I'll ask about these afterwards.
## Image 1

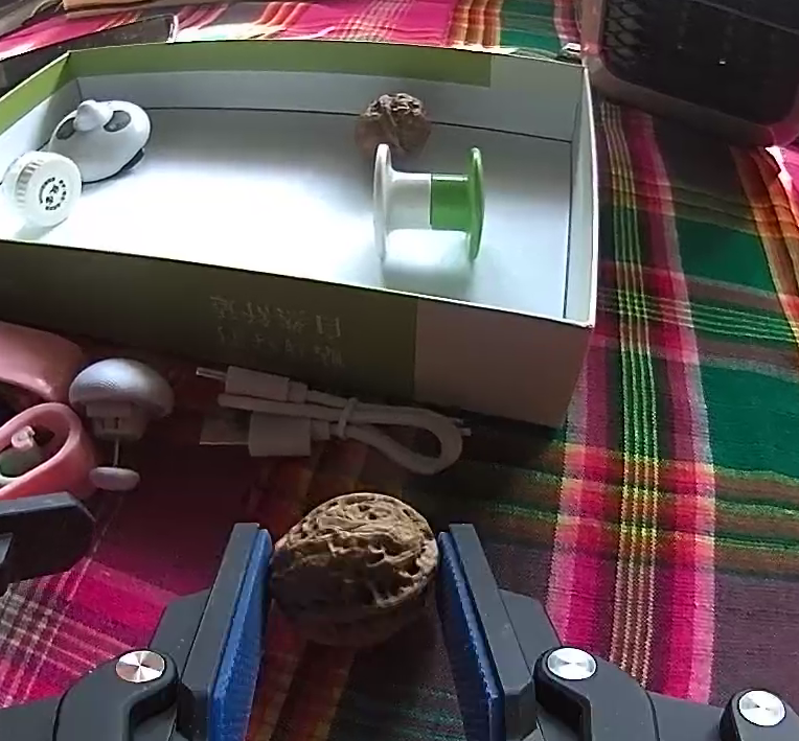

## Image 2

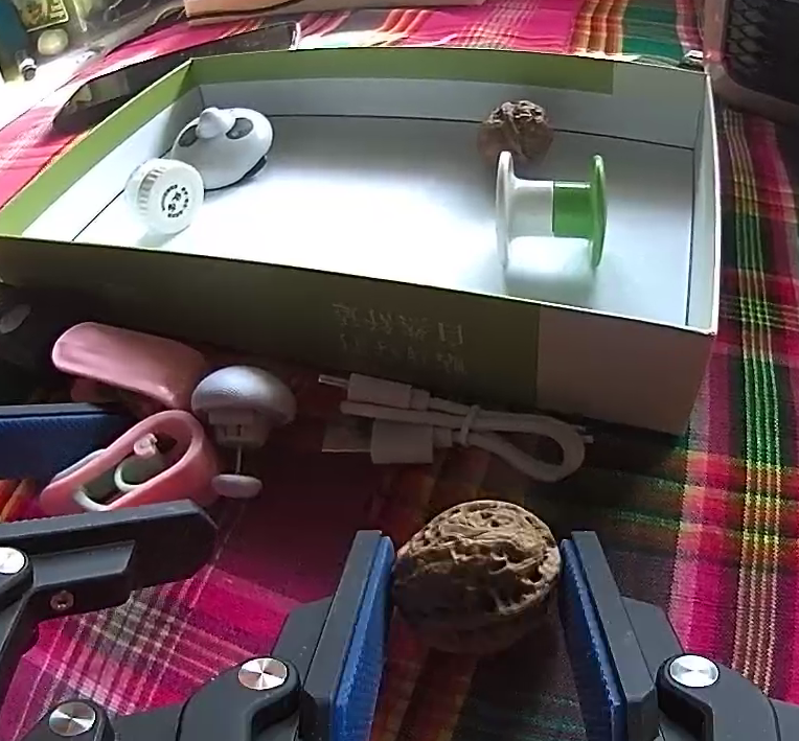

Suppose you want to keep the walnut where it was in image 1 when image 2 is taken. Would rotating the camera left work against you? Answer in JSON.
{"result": "yes"}
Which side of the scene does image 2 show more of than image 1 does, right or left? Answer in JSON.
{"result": "left"}
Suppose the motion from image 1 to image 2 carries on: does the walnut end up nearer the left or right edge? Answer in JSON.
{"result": "right"}
